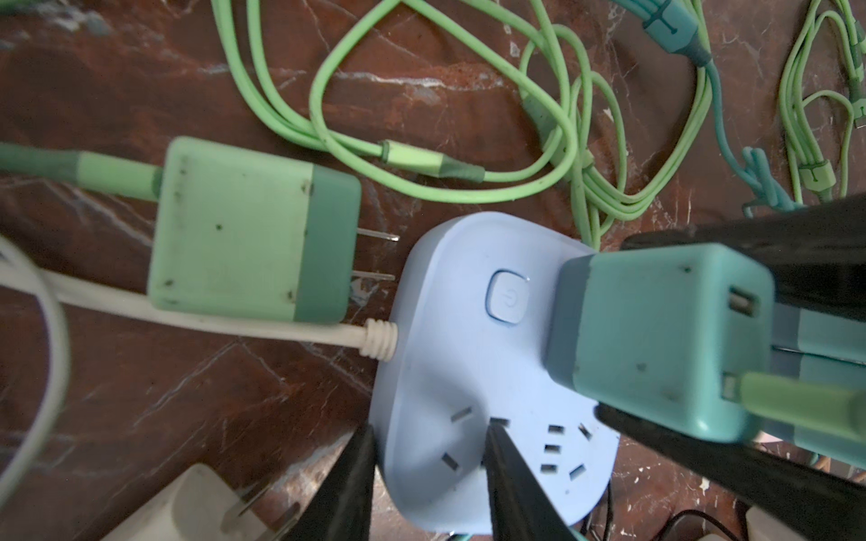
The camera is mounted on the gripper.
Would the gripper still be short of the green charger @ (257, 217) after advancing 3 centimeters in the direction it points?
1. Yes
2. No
2. No

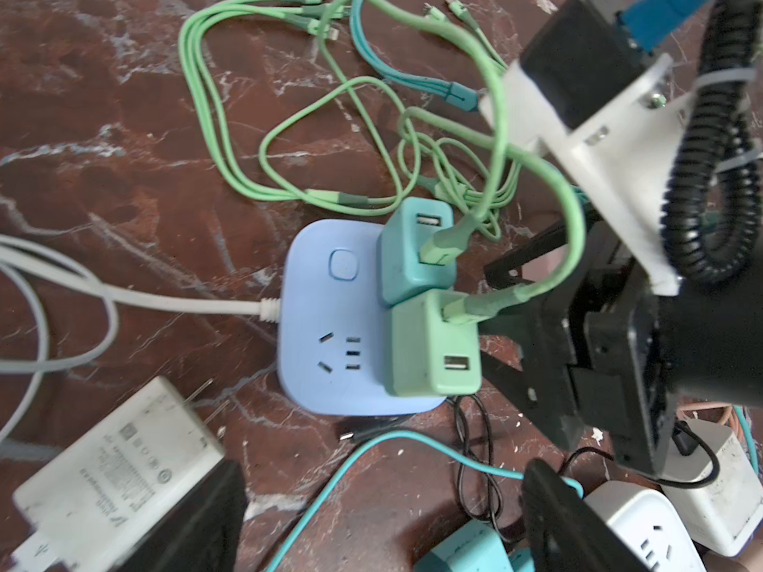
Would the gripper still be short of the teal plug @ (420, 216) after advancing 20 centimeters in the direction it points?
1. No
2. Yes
1. No

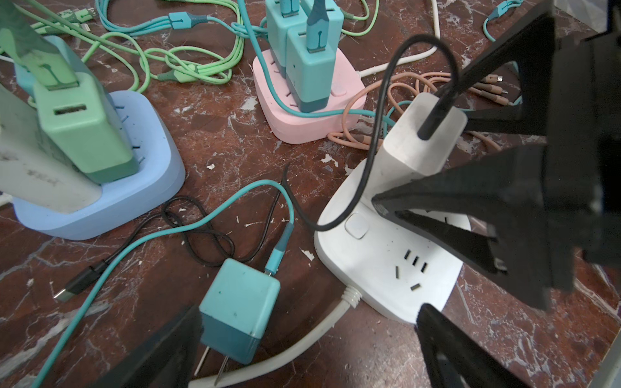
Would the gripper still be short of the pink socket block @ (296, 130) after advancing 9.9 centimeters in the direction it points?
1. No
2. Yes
2. Yes

